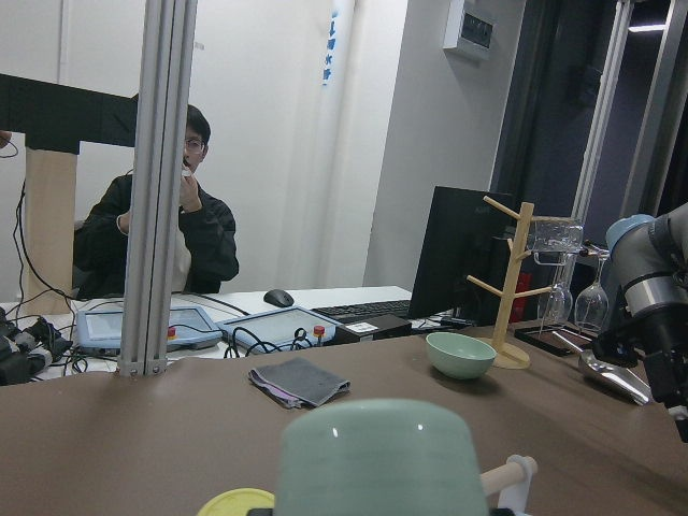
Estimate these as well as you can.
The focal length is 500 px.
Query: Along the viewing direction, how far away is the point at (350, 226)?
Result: 2.80 meters
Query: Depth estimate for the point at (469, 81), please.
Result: 2.84 meters
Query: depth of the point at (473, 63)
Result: 2.83 meters
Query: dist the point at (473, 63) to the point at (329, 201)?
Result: 1.12 meters
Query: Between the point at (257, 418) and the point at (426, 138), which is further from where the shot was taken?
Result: The point at (426, 138)
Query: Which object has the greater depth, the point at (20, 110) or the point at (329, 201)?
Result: The point at (329, 201)
